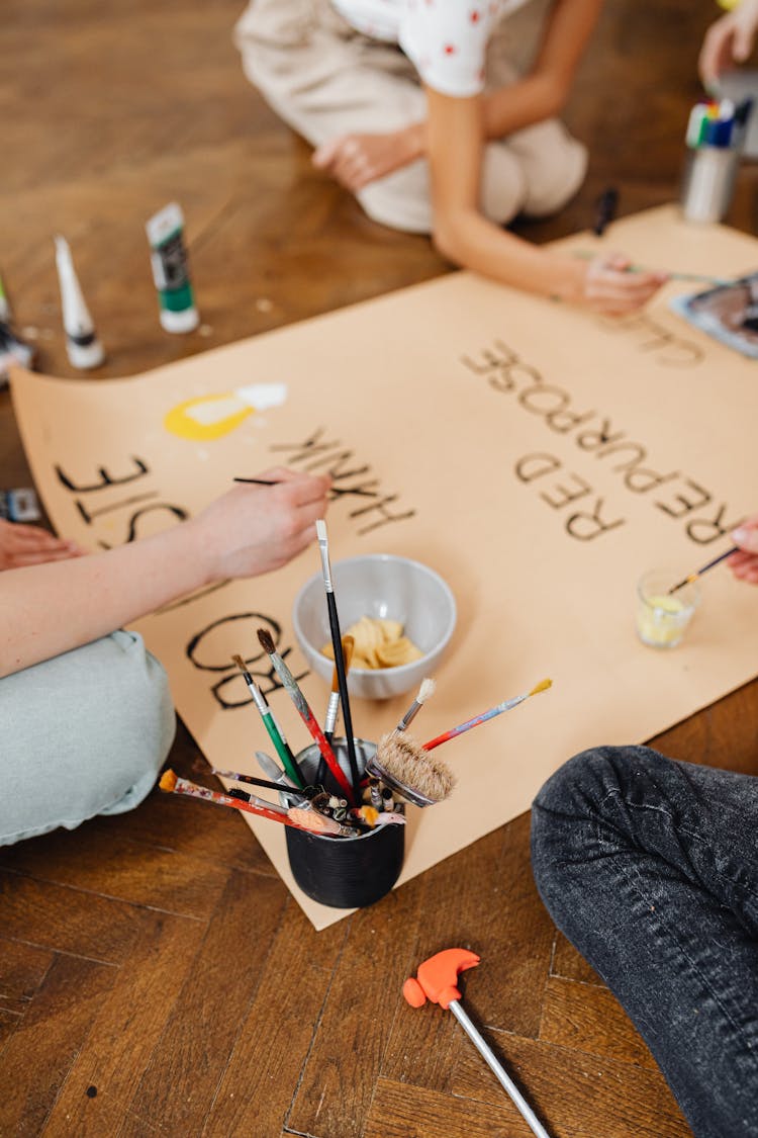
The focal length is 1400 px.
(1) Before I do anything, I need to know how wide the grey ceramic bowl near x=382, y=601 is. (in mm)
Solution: about 133 millimeters
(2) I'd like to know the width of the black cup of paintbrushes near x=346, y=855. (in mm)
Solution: about 80 millimeters
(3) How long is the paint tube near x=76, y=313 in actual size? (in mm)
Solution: about 144 millimeters
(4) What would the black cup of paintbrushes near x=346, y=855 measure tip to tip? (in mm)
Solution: about 114 millimeters
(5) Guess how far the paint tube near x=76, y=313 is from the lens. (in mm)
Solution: about 1502 millimeters
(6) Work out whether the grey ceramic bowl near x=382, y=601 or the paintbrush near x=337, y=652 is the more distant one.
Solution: the grey ceramic bowl
